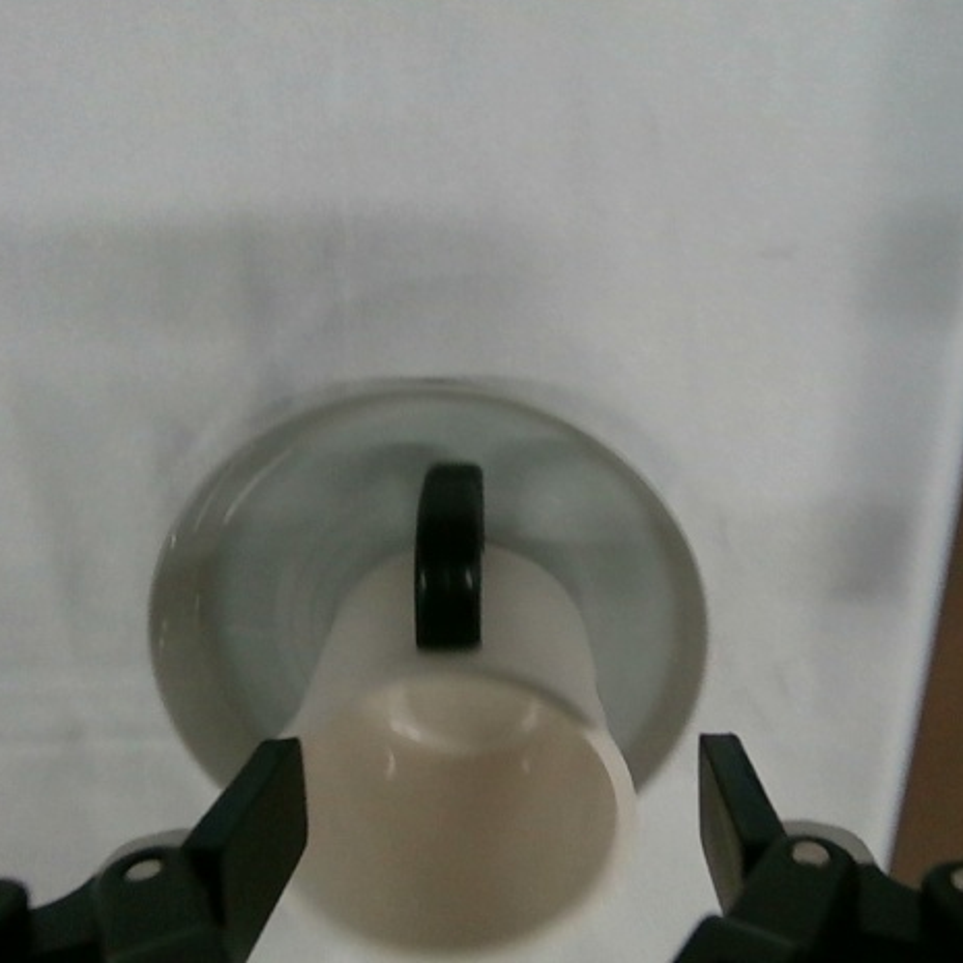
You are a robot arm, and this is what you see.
* **the gray plate at column 591, row 508 offset from fingertips along pointing direction:** 4 in.
* **required lateral move for the gray plate at column 591, row 508:** Right.
* **Image vertical correction to aim the jaws at the gray plate at column 591, row 508:** Up.
